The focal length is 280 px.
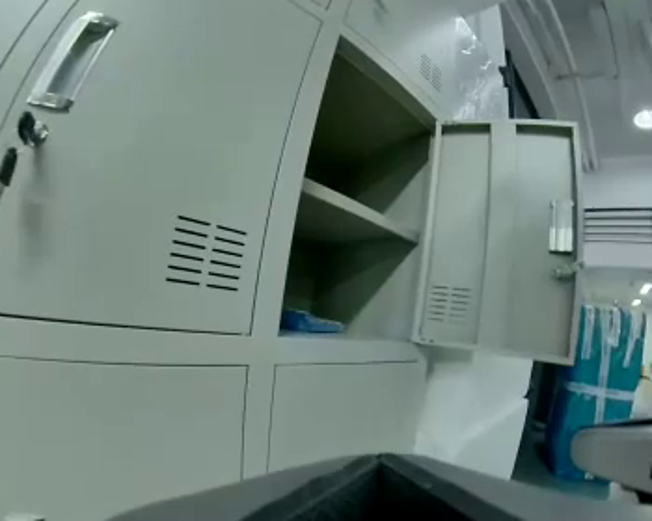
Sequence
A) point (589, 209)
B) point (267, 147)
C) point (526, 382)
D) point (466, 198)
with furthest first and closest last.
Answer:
point (589, 209) > point (526, 382) > point (466, 198) > point (267, 147)

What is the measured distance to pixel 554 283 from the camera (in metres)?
0.349

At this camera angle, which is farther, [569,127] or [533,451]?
[533,451]

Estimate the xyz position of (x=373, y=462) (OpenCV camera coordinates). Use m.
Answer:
(0.016, 0.074, 0.085)

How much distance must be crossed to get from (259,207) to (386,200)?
16.01 inches

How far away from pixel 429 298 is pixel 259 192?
1.036ft

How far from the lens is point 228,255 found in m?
0.272

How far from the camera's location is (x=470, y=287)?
1.367 ft

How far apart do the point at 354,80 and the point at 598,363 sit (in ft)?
4.856

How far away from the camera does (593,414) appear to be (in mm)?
815

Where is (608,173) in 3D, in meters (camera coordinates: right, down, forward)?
(5.253, -2.013, 3.856)

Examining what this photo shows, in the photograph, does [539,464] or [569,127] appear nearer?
[569,127]

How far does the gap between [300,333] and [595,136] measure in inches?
263.63

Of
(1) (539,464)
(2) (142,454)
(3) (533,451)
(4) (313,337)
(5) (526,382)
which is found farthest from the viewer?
(3) (533,451)

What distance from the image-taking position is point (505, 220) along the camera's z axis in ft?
1.332

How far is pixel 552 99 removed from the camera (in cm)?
349.8

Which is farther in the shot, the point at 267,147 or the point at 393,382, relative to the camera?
the point at 393,382

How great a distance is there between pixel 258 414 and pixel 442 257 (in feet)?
1.217

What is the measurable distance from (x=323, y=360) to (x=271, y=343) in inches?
2.86

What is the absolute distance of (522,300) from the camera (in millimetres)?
368

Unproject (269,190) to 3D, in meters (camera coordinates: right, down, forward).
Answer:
(-0.060, -0.074, 0.302)

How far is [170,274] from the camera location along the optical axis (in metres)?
0.240

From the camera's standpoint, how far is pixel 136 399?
20.7 centimetres
